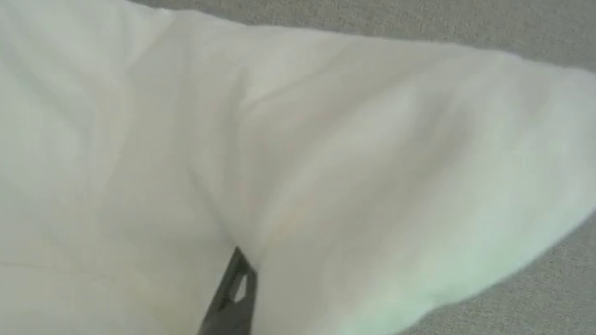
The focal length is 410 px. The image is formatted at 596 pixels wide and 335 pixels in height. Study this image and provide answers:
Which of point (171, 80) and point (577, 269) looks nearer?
point (171, 80)

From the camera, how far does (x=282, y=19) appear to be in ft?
0.74

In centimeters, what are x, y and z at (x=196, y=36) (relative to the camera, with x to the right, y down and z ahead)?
(-4.3, -5.5, 17.8)

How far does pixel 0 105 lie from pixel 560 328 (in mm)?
319

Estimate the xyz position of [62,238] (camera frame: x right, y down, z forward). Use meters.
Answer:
(-0.100, 0.030, 0.164)

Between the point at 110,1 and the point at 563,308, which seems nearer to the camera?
the point at 110,1

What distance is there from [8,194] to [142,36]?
0.292ft

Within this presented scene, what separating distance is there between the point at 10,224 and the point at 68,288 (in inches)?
1.44

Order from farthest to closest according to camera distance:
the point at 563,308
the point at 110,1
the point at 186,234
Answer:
1. the point at 563,308
2. the point at 110,1
3. the point at 186,234

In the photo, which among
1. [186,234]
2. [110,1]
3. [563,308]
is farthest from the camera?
[563,308]

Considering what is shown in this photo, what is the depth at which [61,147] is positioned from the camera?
0.17m

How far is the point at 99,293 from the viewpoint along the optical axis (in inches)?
6.46

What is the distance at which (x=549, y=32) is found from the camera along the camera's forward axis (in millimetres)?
287

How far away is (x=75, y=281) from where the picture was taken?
164 millimetres

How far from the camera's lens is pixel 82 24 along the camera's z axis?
0.577ft

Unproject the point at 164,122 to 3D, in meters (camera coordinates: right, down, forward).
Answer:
(-0.055, -0.018, 0.168)

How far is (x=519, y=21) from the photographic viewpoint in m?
0.28

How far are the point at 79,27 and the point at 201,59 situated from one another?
0.06 m

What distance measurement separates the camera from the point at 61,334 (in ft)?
0.51

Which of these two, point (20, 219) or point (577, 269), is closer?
point (20, 219)

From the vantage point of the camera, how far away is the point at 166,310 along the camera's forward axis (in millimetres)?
163

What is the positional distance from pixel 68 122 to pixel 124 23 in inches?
1.99
